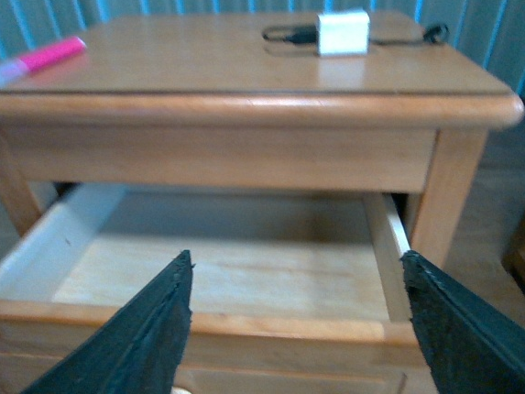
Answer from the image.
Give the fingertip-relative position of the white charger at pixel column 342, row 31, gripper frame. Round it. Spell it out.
right seven centimetres, up two centimetres, forward thirty centimetres

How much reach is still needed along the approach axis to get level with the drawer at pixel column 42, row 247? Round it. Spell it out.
twenty centimetres

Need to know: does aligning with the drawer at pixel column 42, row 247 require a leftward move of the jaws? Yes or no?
yes

